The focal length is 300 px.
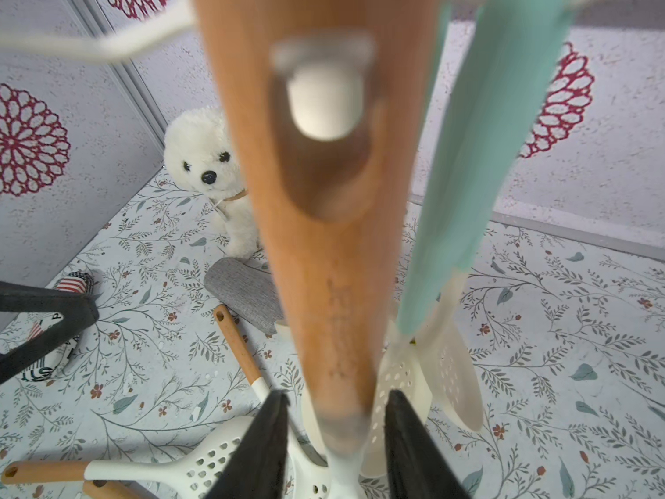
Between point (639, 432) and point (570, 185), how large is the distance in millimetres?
312

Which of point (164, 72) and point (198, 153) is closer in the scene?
point (198, 153)

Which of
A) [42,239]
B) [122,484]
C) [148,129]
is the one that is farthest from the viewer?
[148,129]

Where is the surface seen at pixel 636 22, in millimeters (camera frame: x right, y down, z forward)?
(319, -222, 298)

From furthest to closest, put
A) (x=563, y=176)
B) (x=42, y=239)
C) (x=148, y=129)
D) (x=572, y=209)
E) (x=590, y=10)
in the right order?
(x=148, y=129) → (x=42, y=239) → (x=572, y=209) → (x=563, y=176) → (x=590, y=10)

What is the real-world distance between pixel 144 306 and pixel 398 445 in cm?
52.7

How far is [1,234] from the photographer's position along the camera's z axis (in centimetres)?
52.2

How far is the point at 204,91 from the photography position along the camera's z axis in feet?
1.950

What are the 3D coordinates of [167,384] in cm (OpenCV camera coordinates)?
(-23.0, 17.5, 41.8)

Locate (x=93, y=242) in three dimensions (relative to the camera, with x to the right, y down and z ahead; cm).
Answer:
(-46.7, -1.3, 57.9)

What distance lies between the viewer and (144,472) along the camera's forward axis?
0.336 metres

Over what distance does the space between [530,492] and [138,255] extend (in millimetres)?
659

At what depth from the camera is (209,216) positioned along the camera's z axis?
0.586 meters

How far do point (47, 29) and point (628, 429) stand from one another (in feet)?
3.306

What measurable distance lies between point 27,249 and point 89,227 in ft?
0.354

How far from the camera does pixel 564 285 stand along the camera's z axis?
1.406 ft

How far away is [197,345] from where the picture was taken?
444 millimetres

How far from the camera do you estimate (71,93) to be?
55.9cm

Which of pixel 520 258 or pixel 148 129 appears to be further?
pixel 148 129

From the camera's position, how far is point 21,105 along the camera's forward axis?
19.73 inches

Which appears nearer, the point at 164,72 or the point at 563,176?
the point at 563,176

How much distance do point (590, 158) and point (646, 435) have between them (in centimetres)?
32.7

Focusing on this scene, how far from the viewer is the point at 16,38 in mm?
473
